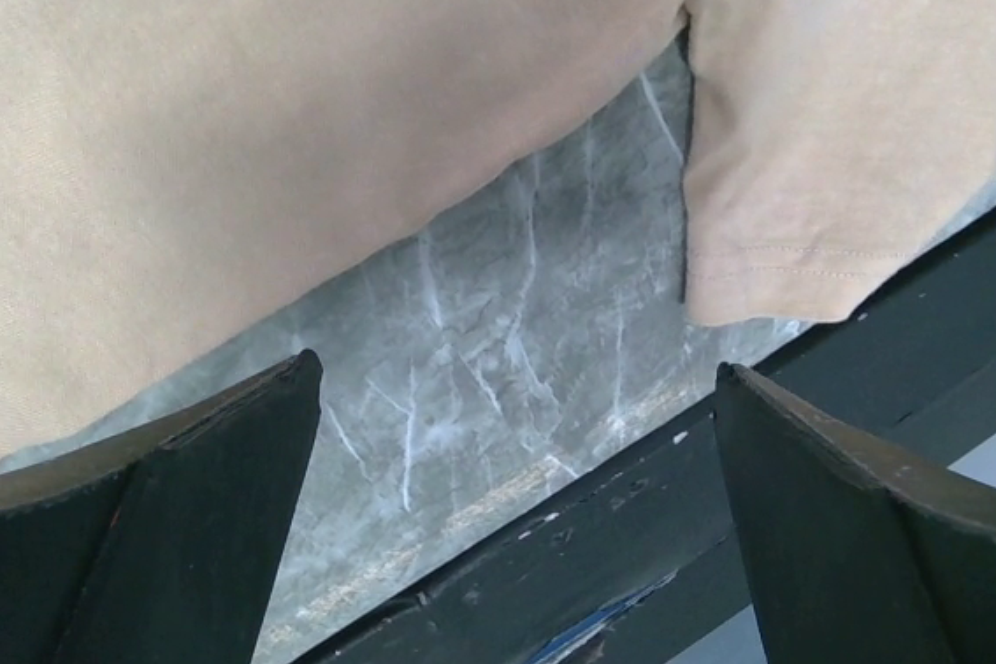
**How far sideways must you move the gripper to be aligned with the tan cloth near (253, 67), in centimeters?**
left 5.4 cm

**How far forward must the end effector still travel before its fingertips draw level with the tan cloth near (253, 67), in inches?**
1.7 in

